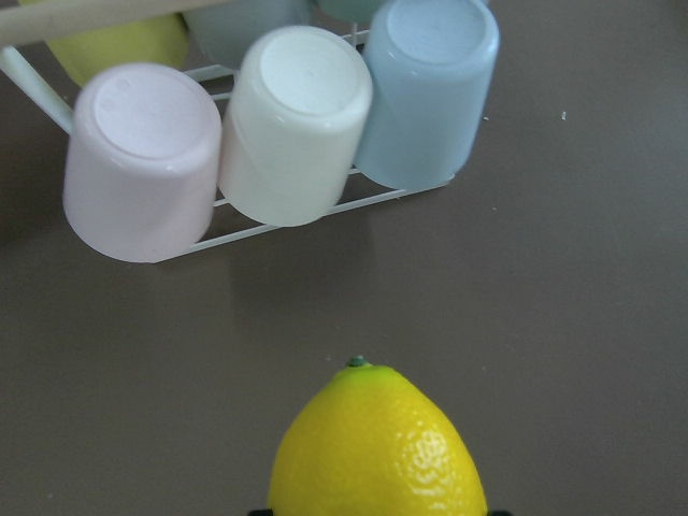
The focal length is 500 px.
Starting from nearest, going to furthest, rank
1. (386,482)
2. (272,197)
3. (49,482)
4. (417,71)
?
(386,482), (417,71), (272,197), (49,482)

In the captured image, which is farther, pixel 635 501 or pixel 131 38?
pixel 635 501

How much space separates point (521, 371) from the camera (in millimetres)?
359

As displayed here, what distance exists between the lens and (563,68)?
403 millimetres

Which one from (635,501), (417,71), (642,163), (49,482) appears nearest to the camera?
(417,71)

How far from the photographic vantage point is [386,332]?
0.357 metres

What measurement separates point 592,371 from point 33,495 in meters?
0.392

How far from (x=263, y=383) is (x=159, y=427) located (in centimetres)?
7.5

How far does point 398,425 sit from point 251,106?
0.148 m

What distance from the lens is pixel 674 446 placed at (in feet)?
1.174

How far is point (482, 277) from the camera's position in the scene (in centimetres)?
36.9

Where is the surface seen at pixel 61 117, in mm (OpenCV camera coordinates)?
(-144, -73, 254)

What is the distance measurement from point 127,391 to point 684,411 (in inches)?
15.59

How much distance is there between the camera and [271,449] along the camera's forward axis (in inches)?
13.35

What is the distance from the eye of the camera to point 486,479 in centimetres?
34.5

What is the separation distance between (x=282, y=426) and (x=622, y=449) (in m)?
0.242

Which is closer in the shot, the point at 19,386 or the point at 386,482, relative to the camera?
the point at 386,482

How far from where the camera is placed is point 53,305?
0.345 meters

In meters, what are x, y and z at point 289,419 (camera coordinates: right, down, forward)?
(-0.038, 0.109, 0.343)

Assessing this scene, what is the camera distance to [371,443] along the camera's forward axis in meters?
0.122

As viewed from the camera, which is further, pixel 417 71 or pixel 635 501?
pixel 635 501

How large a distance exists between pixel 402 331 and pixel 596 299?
14.8cm

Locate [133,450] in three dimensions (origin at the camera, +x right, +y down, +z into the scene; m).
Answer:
(-0.140, 0.127, 0.333)
